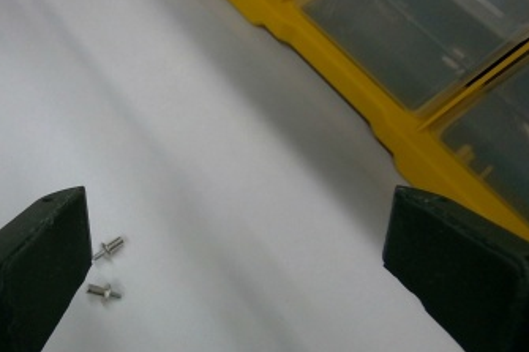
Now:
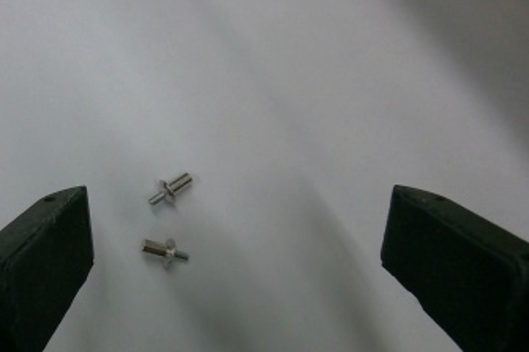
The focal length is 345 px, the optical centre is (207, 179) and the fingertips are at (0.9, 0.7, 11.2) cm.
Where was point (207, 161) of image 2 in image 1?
[136, 227]
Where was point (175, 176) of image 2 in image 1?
[111, 239]
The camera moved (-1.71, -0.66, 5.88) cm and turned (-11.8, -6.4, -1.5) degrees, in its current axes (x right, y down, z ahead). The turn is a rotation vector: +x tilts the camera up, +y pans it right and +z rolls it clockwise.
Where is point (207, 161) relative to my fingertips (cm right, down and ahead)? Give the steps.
In image 1: (136, 227)
Lens distortion: small
Without the rotation = (136, 227) rotated by (11.8, 6.4, 1.5) degrees = (176, 154)
Disparity in x = 176 - 207 = -31 px
Pixels from centre = 176 - 207 = -31 px
Depth = (focal length * move right - pixels from centre * move ahead) / disparity = (345 * (-1.71) - (-31) * 5.88) / (-31) = (-589.95 - (-182.28)) / (-31) = -407.67 / (-31) = 13.2 cm
Right of the camera = (x - centre x) * depth / focal length = (207 - 207) * 13.2 / 345 = 0.0 cm
Down from the camera = (y - centre y) * depth / focal length = (161 - 179) * 13.2 / 345 = -0.7 cm
From the fingertips = (right, down, depth) - fingertips = (0.0, -0.7, 13.2) - (0.9, 0.7, 11.2) = (-0.9, -1.4, 2.0) cm
Between the fingers? no
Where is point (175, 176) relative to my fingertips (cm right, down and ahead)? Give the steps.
In image 1: (111, 239)
Lens distortion: small
Without the rotation = (111, 239) rotated by (11.8, 6.4, 1.5) degrees = (152, 165)
Disparity in x = 152 - 175 = -23 px
Pixels from centre = 152 - 207 = -55 px
Depth = (focal length * move right - pixels from centre * move ahead) / disparity = (345 * (-1.71) - (-55) * 5.88) / (-23) = (-589.95 - (-323.4)) / (-23) = -266.55 / (-23) = 11.6 cm
Right of the camera = (x - centre x) * depth / focal length = (175 - 207) * 11.6 / 345 = -1.1 cm
Down from the camera = (y - centre y) * depth / focal length = (176 - 179) * 11.6 / 345 = -0.1 cm
From the fingertips = (right, down, depth) - fingertips = (-1.1, -0.1, 11.6) - (0.9, 0.7, 11.2) = (-2.0, -0.8, 0.4) cm
Between the fingers? maybe
